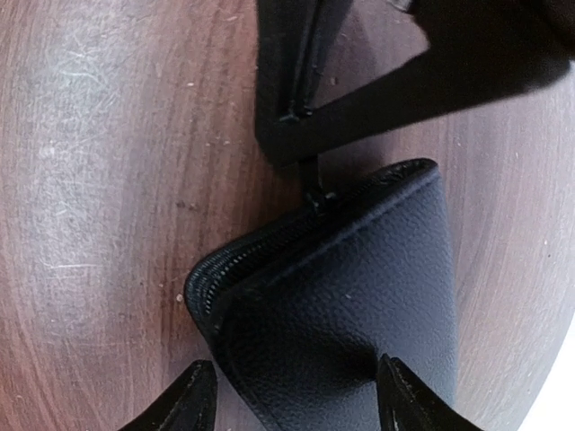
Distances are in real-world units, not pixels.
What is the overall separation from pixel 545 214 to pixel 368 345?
0.757ft

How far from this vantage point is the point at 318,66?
7.8 cm

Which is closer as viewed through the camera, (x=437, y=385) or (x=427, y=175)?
(x=427, y=175)

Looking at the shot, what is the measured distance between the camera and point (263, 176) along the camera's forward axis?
105 millimetres

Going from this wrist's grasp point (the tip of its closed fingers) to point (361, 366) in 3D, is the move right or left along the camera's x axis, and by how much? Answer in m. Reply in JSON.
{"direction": "right", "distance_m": 0.021}

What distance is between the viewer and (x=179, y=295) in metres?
0.10

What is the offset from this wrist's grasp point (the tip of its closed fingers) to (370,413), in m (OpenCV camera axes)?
(0.028, 0.021, 0.004)

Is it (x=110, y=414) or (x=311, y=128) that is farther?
(x=110, y=414)

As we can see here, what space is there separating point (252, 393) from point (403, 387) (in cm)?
4.2

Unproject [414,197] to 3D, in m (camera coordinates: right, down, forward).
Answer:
(0.041, -0.005, 0.096)

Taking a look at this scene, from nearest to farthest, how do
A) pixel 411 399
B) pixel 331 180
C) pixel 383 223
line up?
pixel 411 399, pixel 383 223, pixel 331 180

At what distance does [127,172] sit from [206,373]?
0.07m

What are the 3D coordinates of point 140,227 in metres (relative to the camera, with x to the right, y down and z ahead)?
(-0.049, 0.005, 0.091)

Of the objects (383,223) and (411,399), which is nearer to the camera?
(411,399)

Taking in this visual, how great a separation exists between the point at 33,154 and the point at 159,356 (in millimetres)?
86

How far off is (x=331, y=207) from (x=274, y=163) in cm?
2.2

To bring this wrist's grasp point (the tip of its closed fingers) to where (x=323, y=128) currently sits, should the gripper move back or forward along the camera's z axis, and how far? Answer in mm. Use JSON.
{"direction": "back", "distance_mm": 23}

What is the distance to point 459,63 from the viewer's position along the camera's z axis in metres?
0.03

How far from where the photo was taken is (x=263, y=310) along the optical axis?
7.2 cm

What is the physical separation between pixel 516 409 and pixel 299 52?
546 mm

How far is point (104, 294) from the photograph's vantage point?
0.09 meters

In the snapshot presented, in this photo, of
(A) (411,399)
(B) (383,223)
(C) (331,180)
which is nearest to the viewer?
(A) (411,399)

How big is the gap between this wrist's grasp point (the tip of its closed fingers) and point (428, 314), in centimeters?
5.6

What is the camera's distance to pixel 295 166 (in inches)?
4.26

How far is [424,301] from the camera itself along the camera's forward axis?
0.341 ft

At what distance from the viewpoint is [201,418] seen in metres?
0.08

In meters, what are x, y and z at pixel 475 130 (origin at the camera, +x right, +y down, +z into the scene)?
(0.102, -0.046, 0.144)
